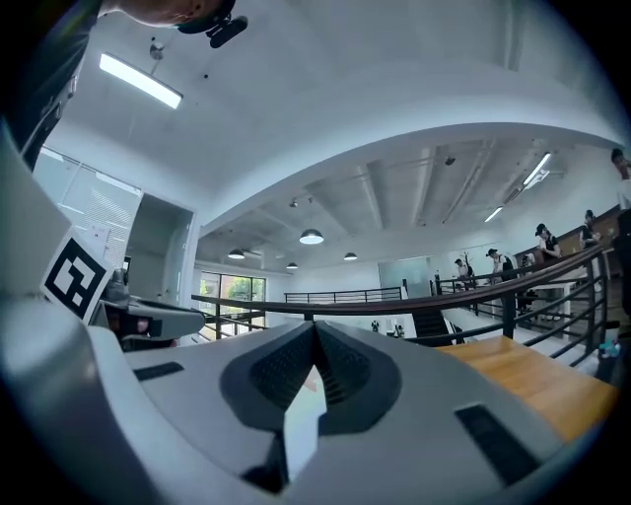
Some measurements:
Q: Now determine: the spot at pixel column 197, row 269 or the spot at pixel column 334, row 252, which is farther from the camera? Tell me briefly.
A: The spot at pixel column 334, row 252 lies farther out.
Q: Which is the more faraway one, the spot at pixel column 339, row 185 or the spot at pixel column 227, row 186? Tell me briefly.
A: The spot at pixel column 339, row 185 is the more distant one.
Q: How much distance separates the camera from the spot at pixel column 417, row 245 in metres? Tell me briefly.
A: Roughly 5.57 m.
Q: Which is the closer of the two, the spot at pixel column 203, row 217 or the spot at pixel column 308, row 252? Tell me briefly.
A: The spot at pixel column 203, row 217 is closest.
